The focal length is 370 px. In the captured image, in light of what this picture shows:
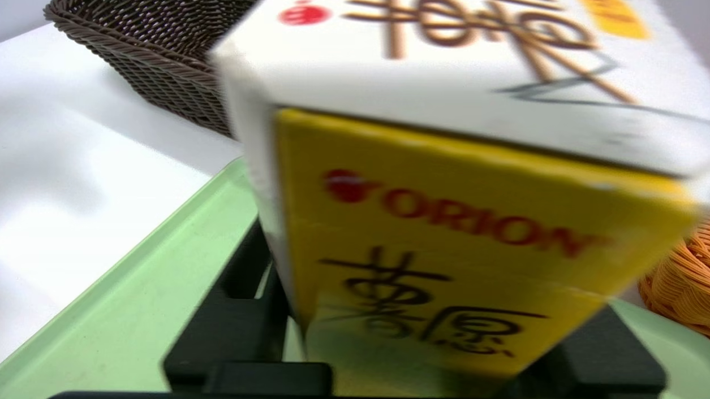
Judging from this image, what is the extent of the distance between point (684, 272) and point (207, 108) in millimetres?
351

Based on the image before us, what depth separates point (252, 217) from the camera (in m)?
0.297

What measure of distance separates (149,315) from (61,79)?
35.6 cm

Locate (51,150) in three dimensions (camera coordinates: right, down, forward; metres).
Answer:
(-0.292, -0.047, 0.351)

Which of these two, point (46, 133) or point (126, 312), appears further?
point (46, 133)

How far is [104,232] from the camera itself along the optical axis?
28.8 centimetres

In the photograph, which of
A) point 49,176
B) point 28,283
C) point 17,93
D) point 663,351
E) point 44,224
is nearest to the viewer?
point 663,351

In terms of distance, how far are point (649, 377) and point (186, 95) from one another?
35.3 cm

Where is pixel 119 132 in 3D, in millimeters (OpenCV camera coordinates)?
(-238, -68, 369)

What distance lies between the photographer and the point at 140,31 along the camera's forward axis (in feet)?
1.264

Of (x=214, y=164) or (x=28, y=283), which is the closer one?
(x=28, y=283)

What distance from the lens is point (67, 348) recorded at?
22.8cm

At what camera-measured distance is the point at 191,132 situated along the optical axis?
371mm

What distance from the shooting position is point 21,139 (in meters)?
0.361

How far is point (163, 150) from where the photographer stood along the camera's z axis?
1.161 feet

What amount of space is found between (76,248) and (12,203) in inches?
3.42

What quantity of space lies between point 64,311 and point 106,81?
12.05 inches

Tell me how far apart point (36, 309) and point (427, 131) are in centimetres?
31.5

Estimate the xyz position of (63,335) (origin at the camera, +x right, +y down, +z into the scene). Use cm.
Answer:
(-18.7, 8.8, 23.4)

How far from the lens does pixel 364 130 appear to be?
0.132ft

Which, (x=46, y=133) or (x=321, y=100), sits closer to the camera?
(x=321, y=100)

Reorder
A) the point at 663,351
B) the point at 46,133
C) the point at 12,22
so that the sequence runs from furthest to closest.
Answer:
the point at 12,22
the point at 46,133
the point at 663,351

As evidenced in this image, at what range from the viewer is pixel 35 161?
34.0cm
